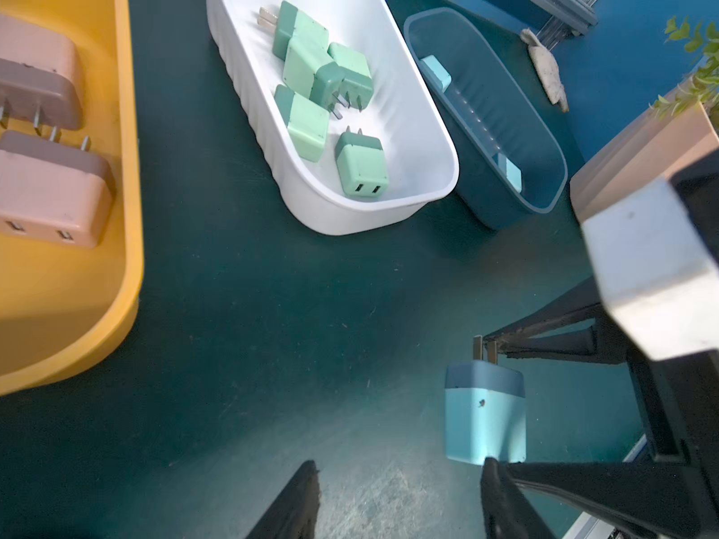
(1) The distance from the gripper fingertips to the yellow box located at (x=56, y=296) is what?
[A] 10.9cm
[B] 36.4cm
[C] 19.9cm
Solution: C
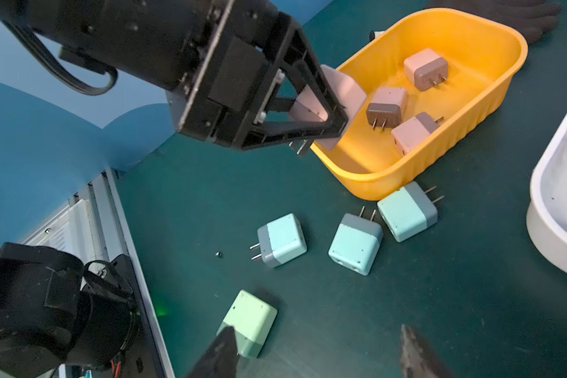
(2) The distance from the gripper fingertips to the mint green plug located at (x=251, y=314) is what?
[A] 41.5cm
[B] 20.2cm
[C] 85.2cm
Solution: B
